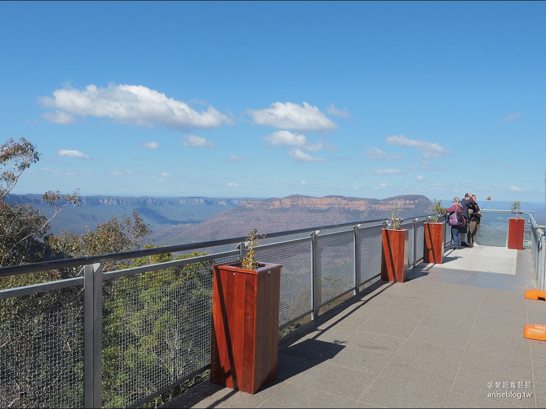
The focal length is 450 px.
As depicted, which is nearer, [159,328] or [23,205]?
[159,328]

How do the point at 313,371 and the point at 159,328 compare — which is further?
the point at 313,371

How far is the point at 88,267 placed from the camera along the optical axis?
114 inches

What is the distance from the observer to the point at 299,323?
19.7 feet

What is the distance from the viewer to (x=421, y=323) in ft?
19.4

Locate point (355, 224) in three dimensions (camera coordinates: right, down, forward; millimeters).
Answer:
(1361, 328, 7442)

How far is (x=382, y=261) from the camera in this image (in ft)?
28.9

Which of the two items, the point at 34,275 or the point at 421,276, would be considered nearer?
the point at 421,276

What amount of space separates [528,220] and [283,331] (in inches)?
532

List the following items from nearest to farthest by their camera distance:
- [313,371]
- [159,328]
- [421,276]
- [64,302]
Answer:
[64,302], [159,328], [313,371], [421,276]

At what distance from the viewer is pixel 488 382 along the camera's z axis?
161 inches

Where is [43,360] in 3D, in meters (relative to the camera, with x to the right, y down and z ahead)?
(-1.39, 0.95, 2.68)

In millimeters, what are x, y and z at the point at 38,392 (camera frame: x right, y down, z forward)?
(-1409, 1132, 2659)

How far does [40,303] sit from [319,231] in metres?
4.19

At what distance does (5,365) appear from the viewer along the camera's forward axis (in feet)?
8.19

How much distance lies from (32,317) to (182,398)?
1541 mm

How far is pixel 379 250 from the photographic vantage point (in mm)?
8689

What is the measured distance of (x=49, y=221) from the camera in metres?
25.1

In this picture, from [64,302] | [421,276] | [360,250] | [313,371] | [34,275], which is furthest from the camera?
[34,275]

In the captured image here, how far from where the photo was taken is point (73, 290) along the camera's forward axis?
288 cm

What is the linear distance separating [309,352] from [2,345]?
9.99ft

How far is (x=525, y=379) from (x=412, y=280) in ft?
15.7

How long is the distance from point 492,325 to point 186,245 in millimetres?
4388
